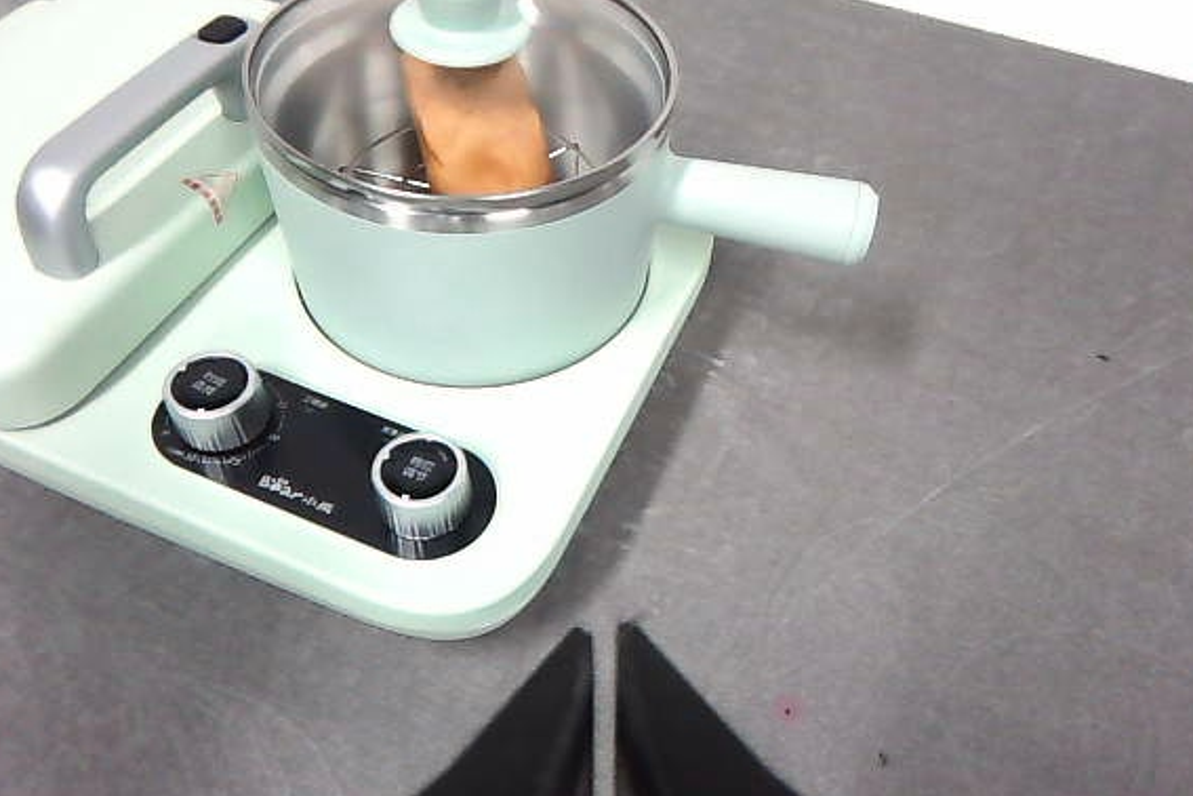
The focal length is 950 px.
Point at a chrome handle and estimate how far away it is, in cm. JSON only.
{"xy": [112, 150], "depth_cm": 34.4}
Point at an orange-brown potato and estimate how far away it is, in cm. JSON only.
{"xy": [472, 123], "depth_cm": 34.6}
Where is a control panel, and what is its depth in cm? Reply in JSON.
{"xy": [320, 468], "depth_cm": 34.5}
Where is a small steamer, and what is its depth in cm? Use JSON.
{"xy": [459, 266], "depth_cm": 32.1}
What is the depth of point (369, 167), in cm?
40.3
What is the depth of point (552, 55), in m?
0.385
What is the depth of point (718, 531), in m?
0.403
